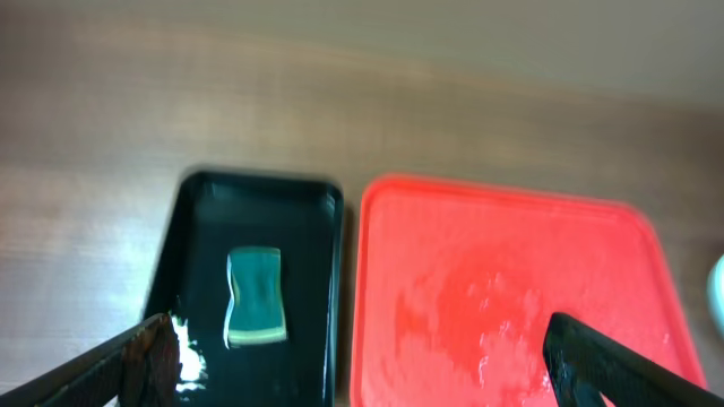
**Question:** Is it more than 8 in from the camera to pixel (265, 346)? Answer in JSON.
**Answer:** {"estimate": true}

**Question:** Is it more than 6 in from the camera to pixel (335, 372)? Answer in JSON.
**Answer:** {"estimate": true}

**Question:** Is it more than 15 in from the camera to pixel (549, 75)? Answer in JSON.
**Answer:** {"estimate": true}

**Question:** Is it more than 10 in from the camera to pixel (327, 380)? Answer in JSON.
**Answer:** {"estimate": true}

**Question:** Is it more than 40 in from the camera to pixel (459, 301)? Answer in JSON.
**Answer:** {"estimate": false}

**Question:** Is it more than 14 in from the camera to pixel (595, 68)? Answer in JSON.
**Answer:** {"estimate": true}

